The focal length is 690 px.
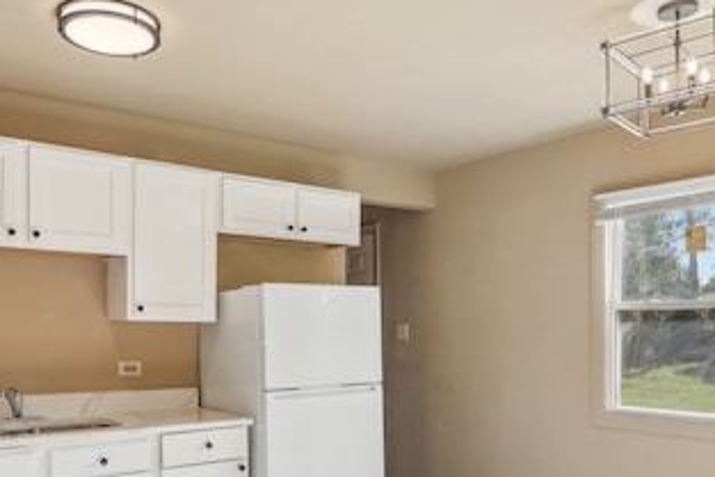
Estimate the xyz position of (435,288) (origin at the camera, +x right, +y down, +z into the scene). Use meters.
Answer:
(0.54, 0.37, 4.92)

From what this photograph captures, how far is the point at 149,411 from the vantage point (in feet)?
11.5

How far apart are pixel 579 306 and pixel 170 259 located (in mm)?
2265

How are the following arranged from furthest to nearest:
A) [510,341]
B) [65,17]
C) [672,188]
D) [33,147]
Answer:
1. [510,341]
2. [672,188]
3. [33,147]
4. [65,17]

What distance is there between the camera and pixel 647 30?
107 inches

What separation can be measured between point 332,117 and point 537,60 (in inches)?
45.3

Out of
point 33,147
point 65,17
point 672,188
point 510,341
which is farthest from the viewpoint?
point 510,341

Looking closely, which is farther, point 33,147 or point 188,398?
point 188,398

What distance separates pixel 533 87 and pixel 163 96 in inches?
68.9

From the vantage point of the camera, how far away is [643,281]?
380 cm

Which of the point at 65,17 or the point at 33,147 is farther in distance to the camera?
the point at 33,147

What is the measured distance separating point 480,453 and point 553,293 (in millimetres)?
1173

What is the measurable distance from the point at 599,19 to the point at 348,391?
79.1 inches

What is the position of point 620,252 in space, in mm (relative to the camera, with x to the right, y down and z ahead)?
(1440, 93, 3909)

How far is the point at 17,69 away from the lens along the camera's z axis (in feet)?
10.0

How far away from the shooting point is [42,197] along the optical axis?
9.89 ft

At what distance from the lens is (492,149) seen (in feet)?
14.6

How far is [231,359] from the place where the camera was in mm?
3459

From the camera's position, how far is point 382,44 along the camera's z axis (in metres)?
2.88

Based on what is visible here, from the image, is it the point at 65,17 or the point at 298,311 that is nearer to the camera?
the point at 65,17

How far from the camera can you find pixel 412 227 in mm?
5154

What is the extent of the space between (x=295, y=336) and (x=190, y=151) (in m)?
1.24

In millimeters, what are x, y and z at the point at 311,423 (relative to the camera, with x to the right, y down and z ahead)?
(-229, 926, 3361)
